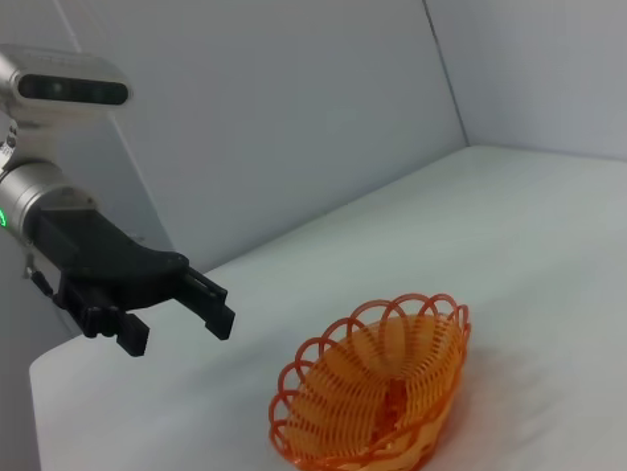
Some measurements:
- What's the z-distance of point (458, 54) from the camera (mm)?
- 1040 mm
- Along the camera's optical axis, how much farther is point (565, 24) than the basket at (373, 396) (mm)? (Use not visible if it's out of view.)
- 228 mm
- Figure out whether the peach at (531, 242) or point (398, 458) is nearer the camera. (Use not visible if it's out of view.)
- not visible
